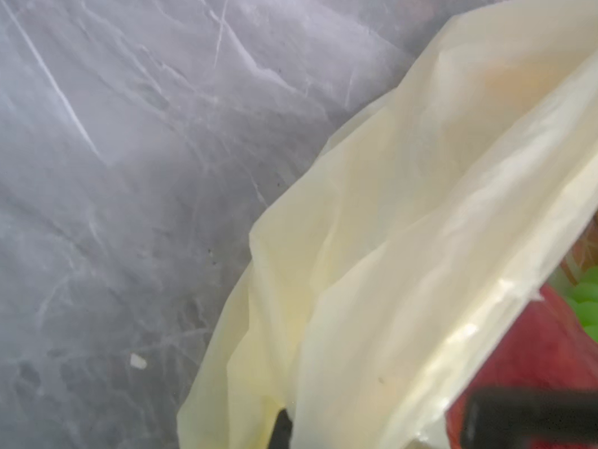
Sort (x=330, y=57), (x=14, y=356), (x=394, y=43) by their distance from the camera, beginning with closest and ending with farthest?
(x=14, y=356), (x=330, y=57), (x=394, y=43)

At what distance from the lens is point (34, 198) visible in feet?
0.413

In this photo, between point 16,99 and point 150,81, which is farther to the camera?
point 150,81

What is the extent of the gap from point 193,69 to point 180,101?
0.052 ft

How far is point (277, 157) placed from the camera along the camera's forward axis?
166 millimetres

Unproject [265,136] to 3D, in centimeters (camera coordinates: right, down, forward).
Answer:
(-1.5, -3.6, 16.6)

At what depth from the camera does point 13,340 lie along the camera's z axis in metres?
0.116

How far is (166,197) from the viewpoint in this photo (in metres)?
0.143

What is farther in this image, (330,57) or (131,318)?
(330,57)

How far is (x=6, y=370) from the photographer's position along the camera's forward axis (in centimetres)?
11.4

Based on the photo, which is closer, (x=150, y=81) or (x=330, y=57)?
(x=150, y=81)

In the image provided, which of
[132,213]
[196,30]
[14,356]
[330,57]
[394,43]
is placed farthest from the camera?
[394,43]

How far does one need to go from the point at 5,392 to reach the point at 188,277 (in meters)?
0.060

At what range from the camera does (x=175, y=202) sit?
0.144 m

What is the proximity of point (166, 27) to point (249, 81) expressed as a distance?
0.128 feet

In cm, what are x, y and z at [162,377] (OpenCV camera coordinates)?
(-4.7, 4.9, 13.1)

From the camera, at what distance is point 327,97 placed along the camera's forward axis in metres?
0.185

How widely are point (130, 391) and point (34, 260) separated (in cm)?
5.0

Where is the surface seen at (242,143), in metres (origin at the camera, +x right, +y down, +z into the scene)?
(-0.024, -0.032, 0.161)

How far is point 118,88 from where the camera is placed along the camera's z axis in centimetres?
14.4

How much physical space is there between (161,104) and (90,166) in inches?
1.38

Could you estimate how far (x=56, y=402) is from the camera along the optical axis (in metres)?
0.117

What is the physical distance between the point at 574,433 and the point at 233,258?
4.43 inches
